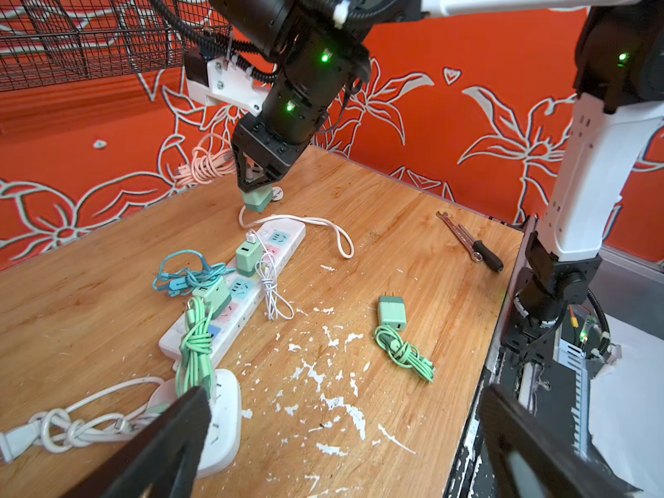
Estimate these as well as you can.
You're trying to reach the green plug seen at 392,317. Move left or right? Should be right.
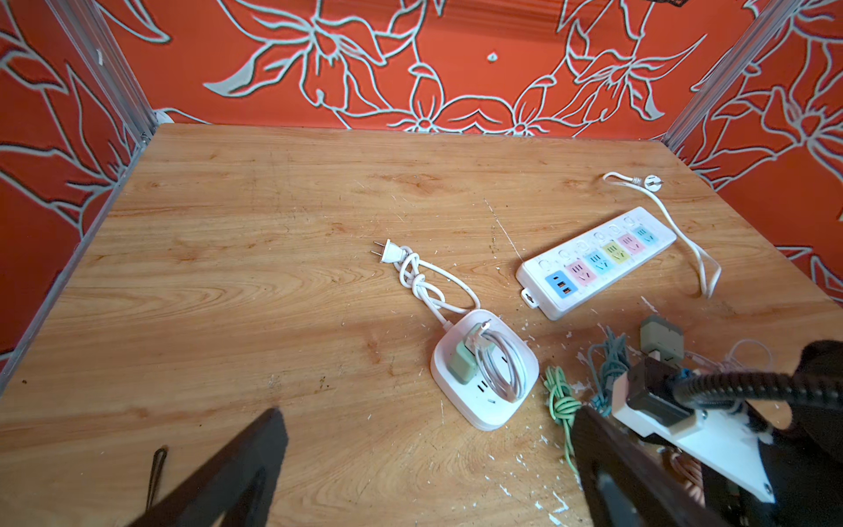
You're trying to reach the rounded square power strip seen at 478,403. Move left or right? Should be right.
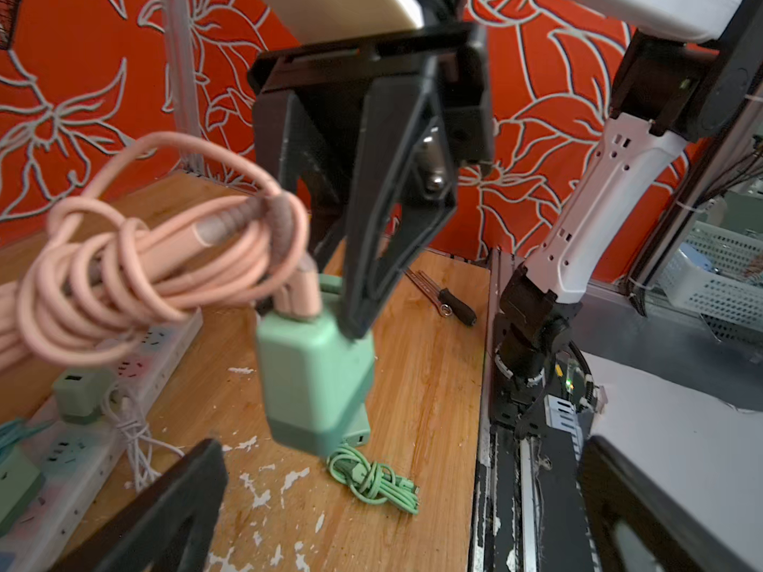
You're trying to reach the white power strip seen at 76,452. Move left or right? Should be left.
